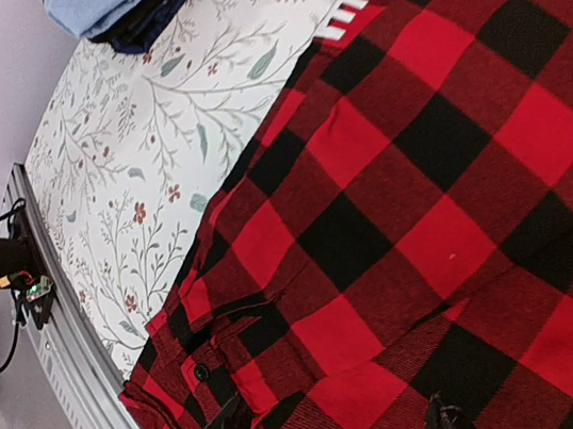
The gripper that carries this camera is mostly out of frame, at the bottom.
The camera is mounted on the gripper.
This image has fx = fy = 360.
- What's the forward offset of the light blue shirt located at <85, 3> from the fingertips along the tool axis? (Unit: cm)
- For the fingertips to be even with the light blue shirt located at <85, 3>, the arm must advance 24.4 centimetres.
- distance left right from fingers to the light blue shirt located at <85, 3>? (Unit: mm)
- With respect to the gripper tips, the lateral displacement of the light blue shirt located at <85, 3> is 230 millimetres left.
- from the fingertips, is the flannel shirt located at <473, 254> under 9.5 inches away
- yes
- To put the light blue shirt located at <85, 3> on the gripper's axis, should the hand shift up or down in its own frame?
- For pointing at the light blue shirt located at <85, 3>, the required vertical shift in gripper coordinates is up.
